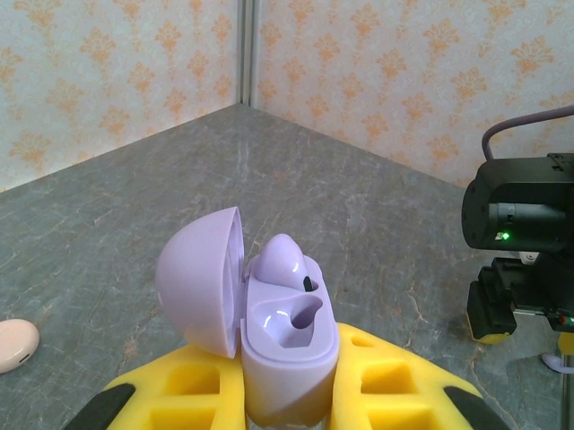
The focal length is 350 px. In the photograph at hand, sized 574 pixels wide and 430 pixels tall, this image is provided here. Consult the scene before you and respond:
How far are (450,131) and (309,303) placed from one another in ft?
2.214

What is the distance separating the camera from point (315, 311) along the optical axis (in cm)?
8.3

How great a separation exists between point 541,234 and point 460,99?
0.447 metres

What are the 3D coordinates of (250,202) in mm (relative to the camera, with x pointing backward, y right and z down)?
(-538, -49, -20)

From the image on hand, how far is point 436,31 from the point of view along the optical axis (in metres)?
0.597

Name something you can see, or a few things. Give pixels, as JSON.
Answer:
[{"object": "open lilac charging case", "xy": [289, 345]}]

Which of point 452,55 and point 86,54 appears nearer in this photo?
point 86,54

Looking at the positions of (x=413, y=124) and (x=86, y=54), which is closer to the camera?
(x=86, y=54)

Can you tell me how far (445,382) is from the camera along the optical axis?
0.062m

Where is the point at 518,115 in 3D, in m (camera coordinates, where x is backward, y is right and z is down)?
(-0.583, 0.394, -0.168)

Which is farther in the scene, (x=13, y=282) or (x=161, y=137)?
(x=161, y=137)

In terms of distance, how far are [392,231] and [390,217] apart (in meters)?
0.034

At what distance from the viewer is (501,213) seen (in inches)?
10.06

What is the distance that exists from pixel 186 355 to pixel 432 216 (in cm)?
54.8

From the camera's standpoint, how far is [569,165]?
0.837 ft

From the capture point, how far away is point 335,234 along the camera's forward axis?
499mm

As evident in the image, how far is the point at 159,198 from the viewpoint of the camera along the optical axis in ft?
1.720

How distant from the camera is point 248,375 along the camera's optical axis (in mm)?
68
